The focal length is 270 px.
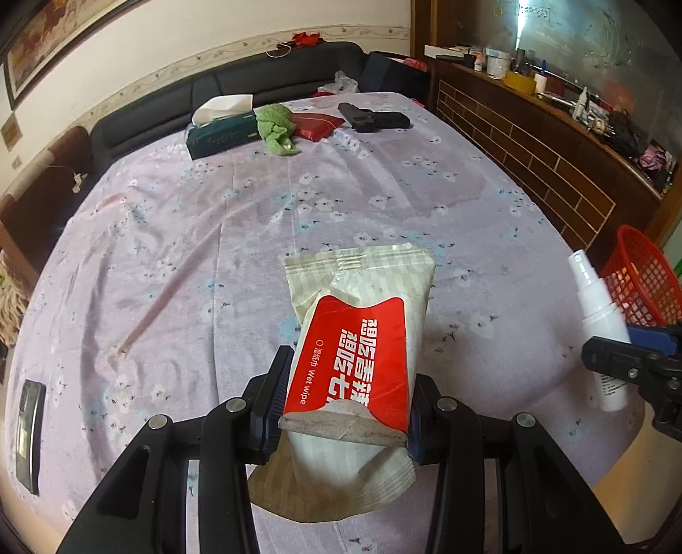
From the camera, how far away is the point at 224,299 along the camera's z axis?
0.233 metres

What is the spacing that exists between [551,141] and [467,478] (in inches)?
31.94

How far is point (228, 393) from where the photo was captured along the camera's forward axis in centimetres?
17.9

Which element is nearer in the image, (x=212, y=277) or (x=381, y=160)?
(x=212, y=277)

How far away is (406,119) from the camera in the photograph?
1.436ft

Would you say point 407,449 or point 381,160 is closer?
point 407,449

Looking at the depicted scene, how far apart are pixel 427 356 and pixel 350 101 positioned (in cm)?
61.7

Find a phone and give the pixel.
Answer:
[28,434]

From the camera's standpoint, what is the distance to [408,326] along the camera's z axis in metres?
0.092

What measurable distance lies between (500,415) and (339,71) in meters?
1.479

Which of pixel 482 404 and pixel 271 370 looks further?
pixel 482 404

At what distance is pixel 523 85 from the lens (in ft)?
1.614

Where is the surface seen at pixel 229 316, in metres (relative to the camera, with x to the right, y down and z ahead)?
(-0.099, 0.035, 0.222)

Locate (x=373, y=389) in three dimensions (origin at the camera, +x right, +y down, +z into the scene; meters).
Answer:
(0.010, 0.035, 0.078)

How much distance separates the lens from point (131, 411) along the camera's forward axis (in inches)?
6.34

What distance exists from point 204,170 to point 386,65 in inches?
42.32

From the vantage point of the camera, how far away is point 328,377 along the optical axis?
0.081 meters

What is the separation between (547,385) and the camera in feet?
0.533
